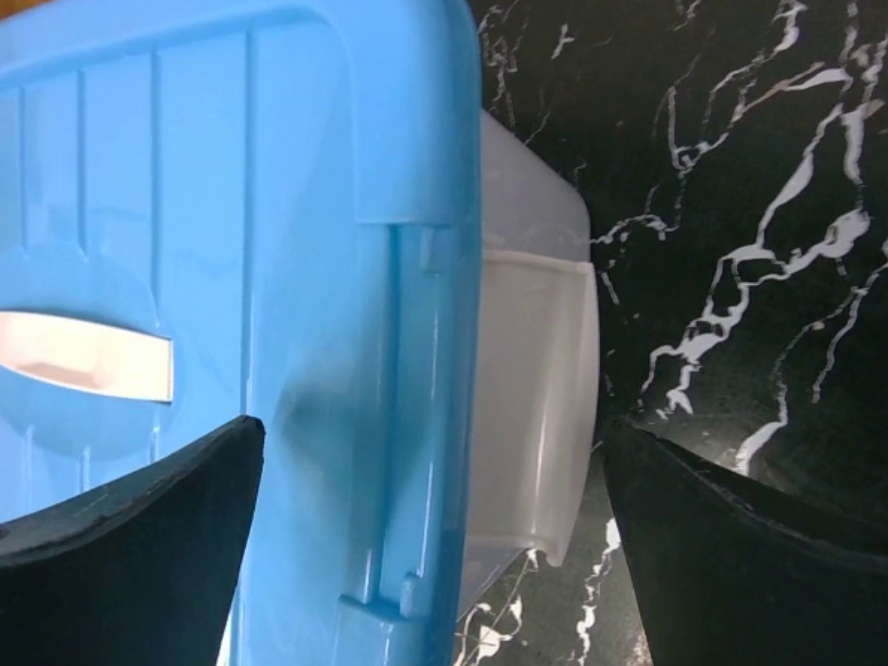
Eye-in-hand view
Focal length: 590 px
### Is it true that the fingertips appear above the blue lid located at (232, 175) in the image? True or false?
false

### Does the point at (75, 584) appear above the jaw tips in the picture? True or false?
false

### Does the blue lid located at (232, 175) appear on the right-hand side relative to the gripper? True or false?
false

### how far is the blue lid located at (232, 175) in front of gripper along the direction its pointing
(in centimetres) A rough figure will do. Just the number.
6

